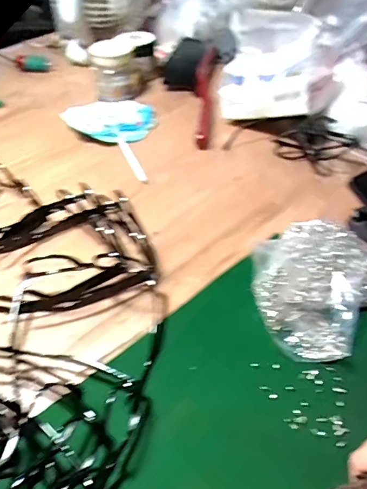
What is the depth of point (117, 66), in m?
0.793
